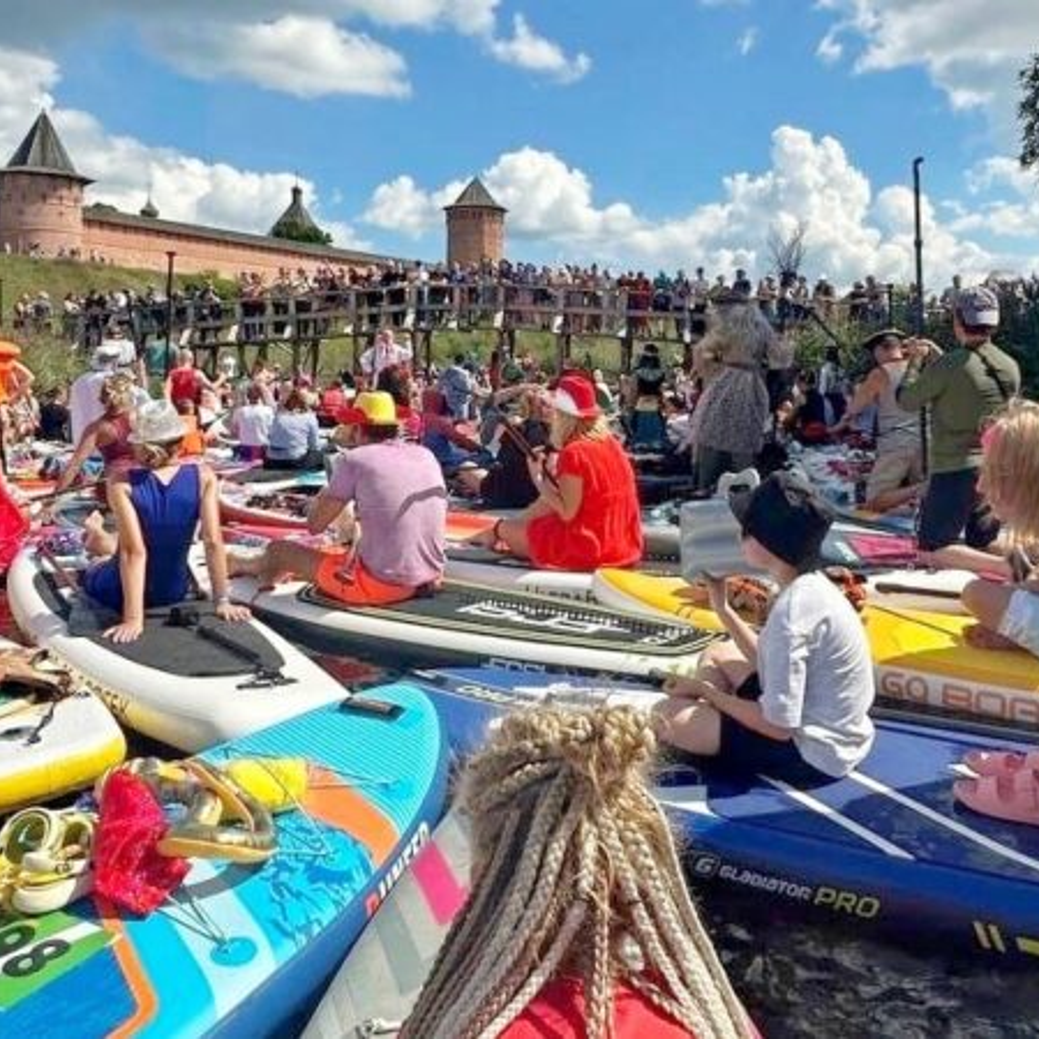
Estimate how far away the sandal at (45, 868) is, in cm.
335.5
